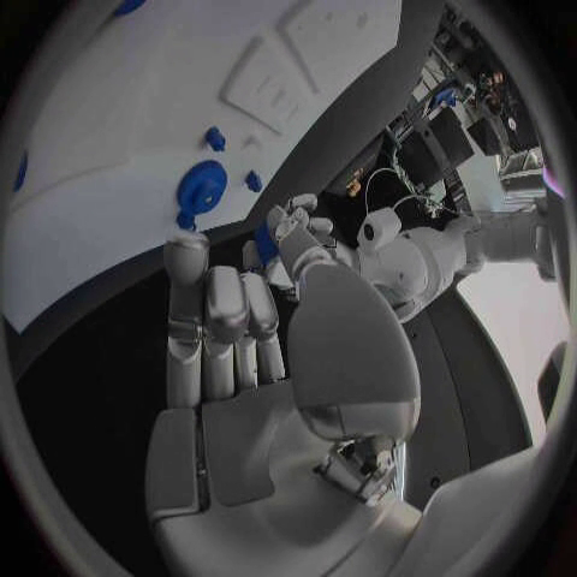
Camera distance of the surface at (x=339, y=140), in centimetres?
31.9 cm
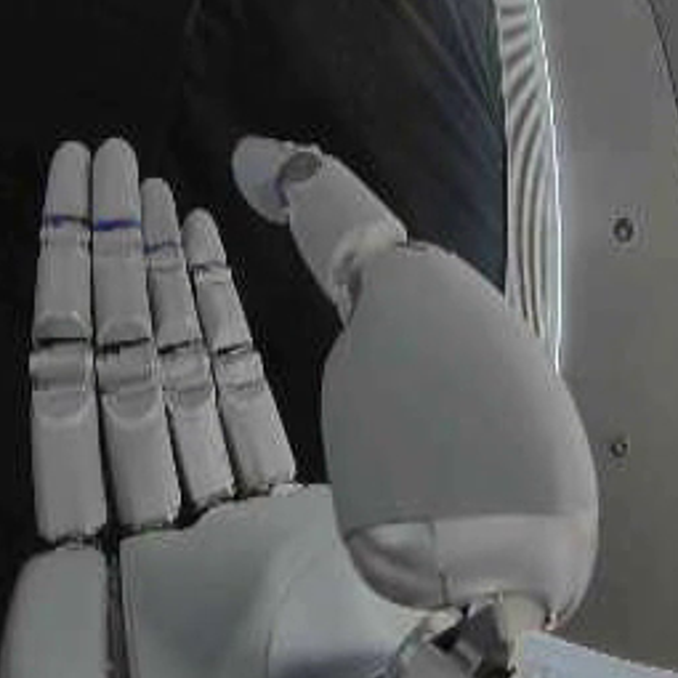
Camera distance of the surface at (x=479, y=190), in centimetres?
111.6 cm
